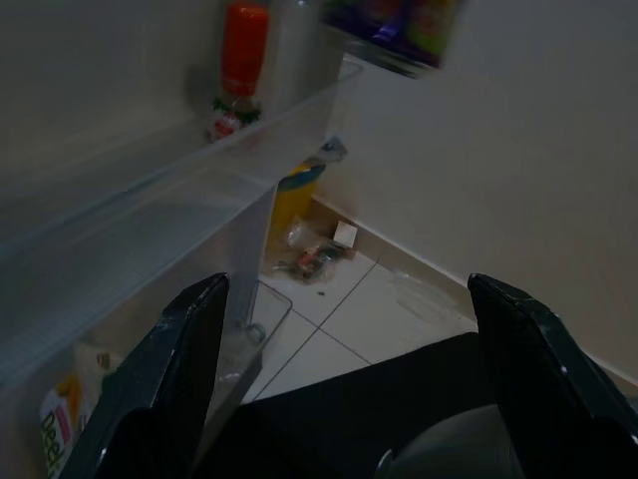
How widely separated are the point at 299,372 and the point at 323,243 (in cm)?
38.6

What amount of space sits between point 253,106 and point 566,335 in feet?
0.90

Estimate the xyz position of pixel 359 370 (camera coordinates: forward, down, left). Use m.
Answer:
(0.967, 0.311, -0.100)

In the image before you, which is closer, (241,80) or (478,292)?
(478,292)

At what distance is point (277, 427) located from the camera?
32.70 inches

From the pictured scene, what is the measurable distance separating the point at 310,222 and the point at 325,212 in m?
0.10

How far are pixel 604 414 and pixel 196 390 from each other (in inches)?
2.89

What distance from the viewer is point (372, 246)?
124.4 cm

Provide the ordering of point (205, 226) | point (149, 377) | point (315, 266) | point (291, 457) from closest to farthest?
point (149, 377), point (205, 226), point (291, 457), point (315, 266)

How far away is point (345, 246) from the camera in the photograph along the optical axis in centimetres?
119.9

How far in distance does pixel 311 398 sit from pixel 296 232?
0.44m

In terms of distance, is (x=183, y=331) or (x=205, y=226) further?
(x=205, y=226)

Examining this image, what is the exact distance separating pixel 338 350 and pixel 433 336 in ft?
0.94

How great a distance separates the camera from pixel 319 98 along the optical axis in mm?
299

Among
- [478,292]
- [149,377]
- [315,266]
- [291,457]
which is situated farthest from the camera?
[315,266]

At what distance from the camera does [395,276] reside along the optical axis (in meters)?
1.23

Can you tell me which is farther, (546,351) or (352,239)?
(352,239)

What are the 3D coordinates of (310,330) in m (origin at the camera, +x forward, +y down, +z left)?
(1.015, 0.225, 0.019)

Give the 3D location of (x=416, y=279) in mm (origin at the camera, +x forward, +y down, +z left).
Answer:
(1221, 116, -299)

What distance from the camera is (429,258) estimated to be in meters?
1.19

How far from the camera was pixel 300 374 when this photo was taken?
3.025 ft

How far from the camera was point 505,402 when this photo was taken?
0.09 meters

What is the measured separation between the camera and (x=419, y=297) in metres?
1.19
